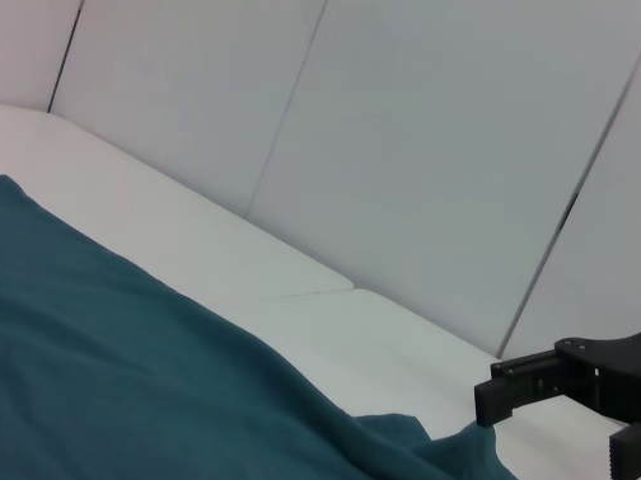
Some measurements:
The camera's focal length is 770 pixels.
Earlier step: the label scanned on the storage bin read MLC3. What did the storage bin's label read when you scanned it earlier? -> MLC3
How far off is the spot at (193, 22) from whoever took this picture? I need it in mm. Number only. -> 1097
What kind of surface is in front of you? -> A smooth white surface
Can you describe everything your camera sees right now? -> A dark teal cloth lies spread over a smooth white surface, with a few folds near its right end. Behind it is a plain pale wall made of large panels with thin dark seams between them. Part of a black gripper reaches in from the lower right, close to the edge of the cloth.
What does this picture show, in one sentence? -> It shows a teal piece of fabric on a white surface in front of a pale panelled wall, with a black gripper at the lower right.
